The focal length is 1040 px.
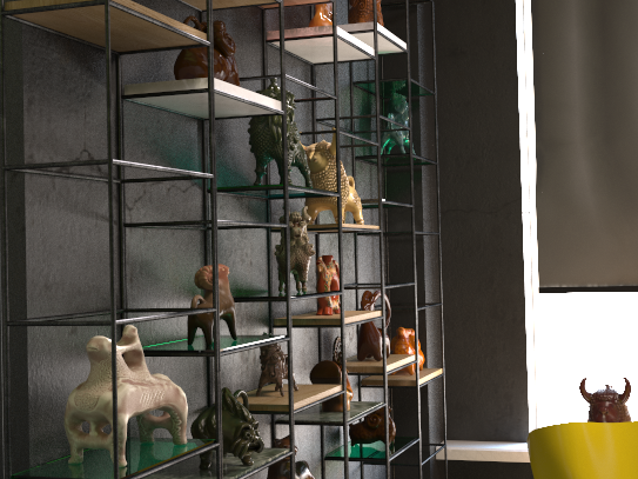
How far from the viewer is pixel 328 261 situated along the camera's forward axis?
12.6 feet

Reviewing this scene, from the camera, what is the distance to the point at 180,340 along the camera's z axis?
3.00m

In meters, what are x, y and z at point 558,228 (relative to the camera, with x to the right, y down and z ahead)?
(1.19, -0.05, 5.11)

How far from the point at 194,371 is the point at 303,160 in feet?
2.59

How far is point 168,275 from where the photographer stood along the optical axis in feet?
9.75

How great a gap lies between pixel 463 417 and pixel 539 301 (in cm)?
73

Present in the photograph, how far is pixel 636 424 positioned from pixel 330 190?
4.67 ft

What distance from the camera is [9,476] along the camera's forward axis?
2.26 metres

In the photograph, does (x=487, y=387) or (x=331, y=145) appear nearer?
(x=331, y=145)

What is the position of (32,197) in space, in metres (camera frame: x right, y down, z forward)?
(-0.65, -0.10, 2.38)

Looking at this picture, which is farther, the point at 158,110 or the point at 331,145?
the point at 331,145

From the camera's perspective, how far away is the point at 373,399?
479 cm

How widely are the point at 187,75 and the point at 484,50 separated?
9.06 ft

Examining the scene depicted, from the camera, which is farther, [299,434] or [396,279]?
[396,279]

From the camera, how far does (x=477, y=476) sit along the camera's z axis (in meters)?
5.24

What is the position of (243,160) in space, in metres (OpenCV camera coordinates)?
(-0.25, -0.26, 3.49)

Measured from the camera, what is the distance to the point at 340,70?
14.7ft

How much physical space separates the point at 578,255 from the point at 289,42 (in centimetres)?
208

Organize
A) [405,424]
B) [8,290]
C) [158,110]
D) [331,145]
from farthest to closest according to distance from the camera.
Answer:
1. [405,424]
2. [331,145]
3. [158,110]
4. [8,290]

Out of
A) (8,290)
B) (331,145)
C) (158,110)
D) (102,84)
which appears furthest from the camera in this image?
(331,145)

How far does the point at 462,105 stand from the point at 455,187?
16.6 inches

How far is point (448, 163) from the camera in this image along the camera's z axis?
5.30m

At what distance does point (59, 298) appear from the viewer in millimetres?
2463
